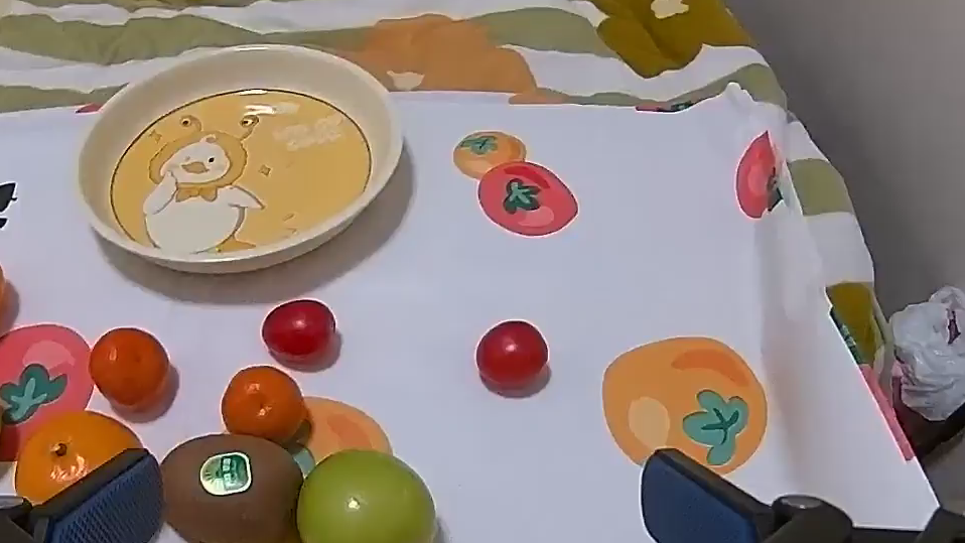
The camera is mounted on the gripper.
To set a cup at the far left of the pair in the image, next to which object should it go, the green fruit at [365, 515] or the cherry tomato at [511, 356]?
The green fruit
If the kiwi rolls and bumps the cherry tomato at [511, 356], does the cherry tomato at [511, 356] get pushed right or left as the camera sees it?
Right
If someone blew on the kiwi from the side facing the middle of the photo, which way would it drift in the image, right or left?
Left
